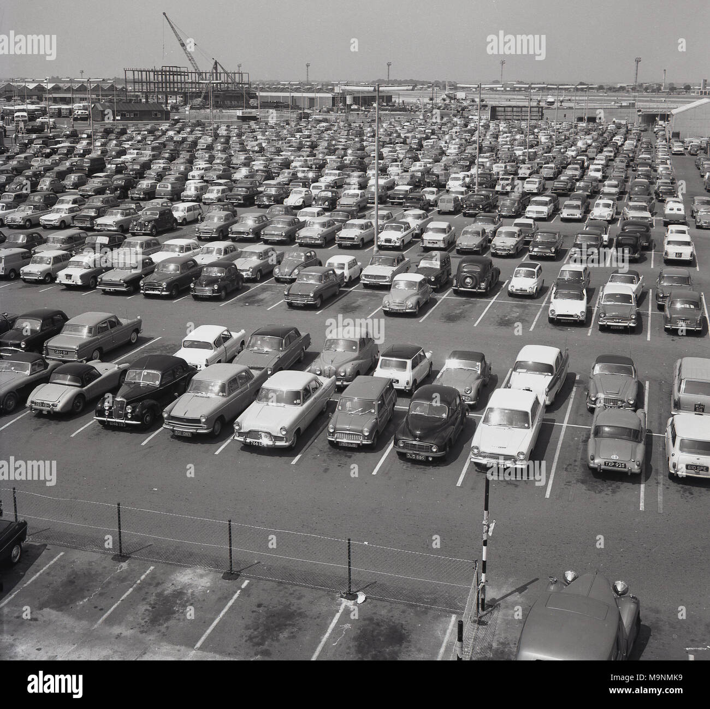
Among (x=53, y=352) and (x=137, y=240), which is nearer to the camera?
(x=53, y=352)

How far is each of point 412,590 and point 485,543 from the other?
6.05 ft

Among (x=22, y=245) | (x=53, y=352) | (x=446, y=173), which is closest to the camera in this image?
(x=53, y=352)

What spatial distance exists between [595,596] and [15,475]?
13.7 metres

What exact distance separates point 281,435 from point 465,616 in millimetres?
7966

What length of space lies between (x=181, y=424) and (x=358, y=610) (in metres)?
8.79

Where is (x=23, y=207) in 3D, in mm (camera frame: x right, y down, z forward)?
(-21007, -9317, 50844)

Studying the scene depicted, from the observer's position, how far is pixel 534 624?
11172 mm

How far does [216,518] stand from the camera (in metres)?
17.1

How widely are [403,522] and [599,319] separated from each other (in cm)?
1594

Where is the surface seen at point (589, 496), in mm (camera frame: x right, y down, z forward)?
(5294, 3205, 18094)

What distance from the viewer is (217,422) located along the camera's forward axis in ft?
70.0

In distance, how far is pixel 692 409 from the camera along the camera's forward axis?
2123cm

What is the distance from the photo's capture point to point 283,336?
1009 inches

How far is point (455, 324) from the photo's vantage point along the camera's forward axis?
30.9m

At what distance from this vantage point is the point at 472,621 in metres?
13.4

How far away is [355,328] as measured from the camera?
87.0 ft

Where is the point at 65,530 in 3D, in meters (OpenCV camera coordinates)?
(-6.00, 3.65, 16.59)

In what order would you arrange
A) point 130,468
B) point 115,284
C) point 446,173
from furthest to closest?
point 446,173 > point 115,284 > point 130,468

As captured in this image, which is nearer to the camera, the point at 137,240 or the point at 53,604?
the point at 53,604

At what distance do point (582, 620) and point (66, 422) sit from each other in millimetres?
15911

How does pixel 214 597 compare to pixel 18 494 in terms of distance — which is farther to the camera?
pixel 18 494

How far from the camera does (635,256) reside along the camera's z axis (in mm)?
40438
